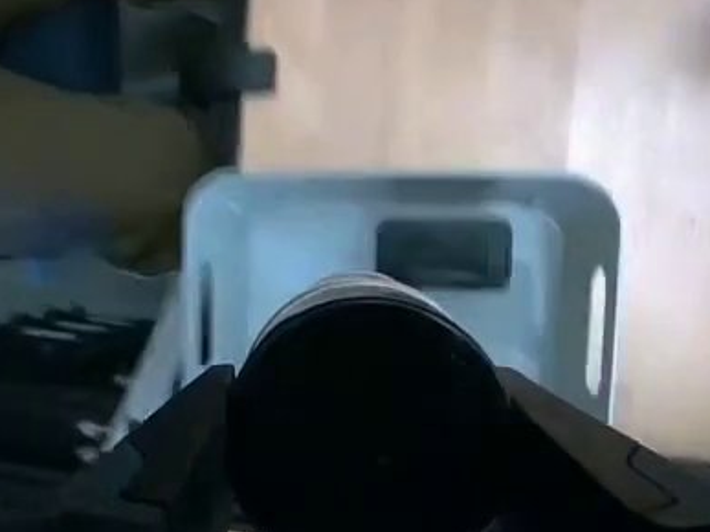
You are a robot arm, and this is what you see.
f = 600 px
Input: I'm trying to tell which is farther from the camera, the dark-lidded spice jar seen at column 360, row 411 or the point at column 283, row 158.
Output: the point at column 283, row 158
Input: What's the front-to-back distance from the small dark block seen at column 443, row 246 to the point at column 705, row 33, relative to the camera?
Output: 6.2 cm
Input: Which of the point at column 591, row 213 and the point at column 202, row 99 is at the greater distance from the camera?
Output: the point at column 202, row 99
